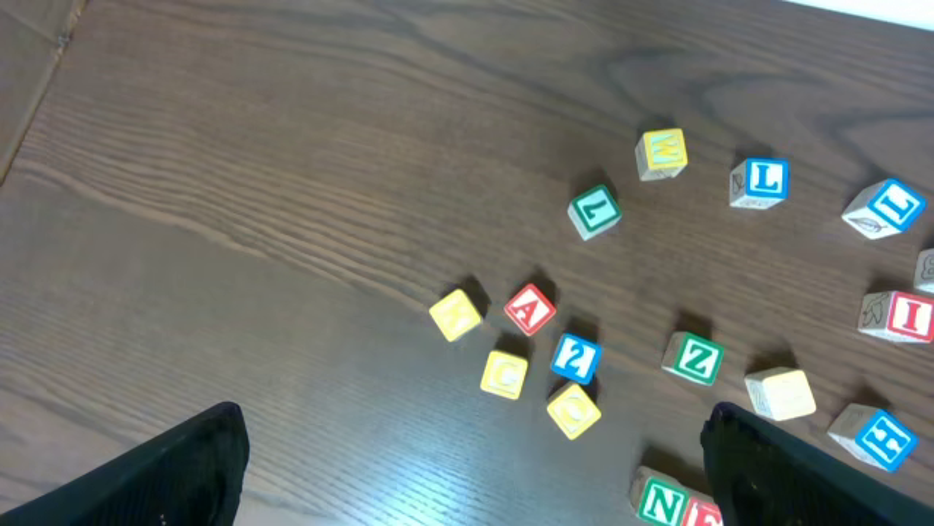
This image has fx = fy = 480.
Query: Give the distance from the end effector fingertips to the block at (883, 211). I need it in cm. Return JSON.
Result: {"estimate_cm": 39.8}
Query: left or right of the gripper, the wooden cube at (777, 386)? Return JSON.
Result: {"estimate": "right"}
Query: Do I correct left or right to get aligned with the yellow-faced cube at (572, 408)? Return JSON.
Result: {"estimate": "right"}
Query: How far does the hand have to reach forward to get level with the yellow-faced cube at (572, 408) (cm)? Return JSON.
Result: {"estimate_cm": 19.4}
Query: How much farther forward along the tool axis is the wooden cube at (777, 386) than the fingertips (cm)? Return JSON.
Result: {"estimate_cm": 19.2}
